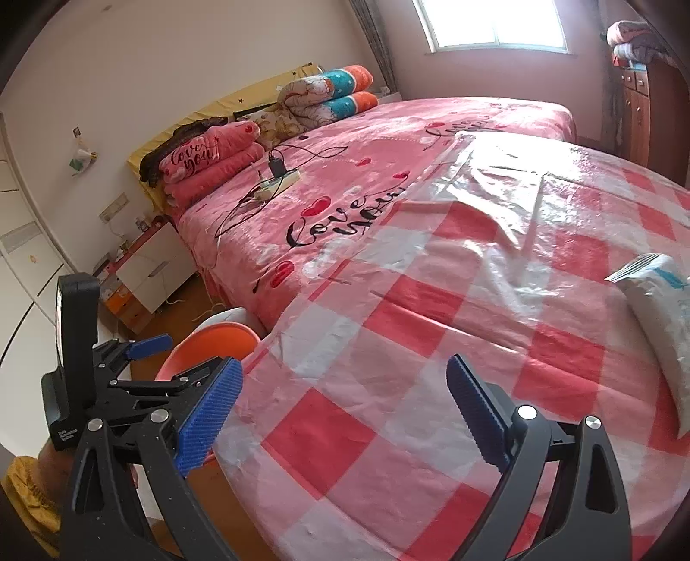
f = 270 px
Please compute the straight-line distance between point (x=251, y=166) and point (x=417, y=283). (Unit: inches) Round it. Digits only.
61
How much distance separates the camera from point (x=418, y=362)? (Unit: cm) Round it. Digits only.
16
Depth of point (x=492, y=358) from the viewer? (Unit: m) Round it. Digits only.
0.14
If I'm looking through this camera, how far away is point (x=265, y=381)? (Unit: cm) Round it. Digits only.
19
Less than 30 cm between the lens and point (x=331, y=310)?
Yes.
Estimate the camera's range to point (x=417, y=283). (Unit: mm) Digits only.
203
